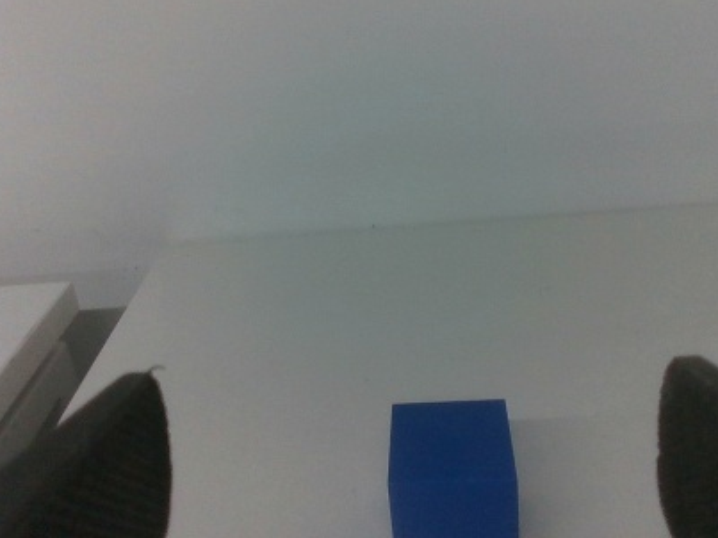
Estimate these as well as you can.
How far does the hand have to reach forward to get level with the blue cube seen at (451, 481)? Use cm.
15.4 centimetres
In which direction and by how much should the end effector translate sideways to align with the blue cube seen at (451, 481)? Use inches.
0.8 inches right
